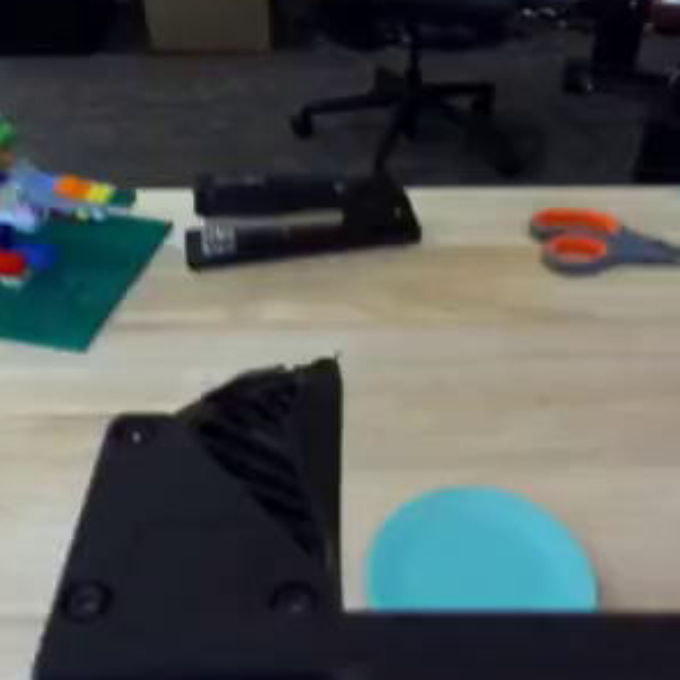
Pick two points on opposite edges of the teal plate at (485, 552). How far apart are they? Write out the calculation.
True size ≈ 11.2 cm
Opposite edges: (370, 547), (584, 550)
Apparent size = √((584 − 370)² + (550 − 547)²) = 214 px
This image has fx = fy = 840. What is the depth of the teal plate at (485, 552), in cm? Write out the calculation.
Depth = focal length × true size / apparent size = 840 × 11.2 / 214 = 44.0 cm
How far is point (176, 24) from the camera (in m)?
3.159
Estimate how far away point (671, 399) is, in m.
0.536
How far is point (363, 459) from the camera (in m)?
0.498
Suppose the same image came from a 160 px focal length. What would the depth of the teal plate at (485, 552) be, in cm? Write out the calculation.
Depth = focal length × true size / apparent size = 160 × 11.2 / 214 = 8.4 cm
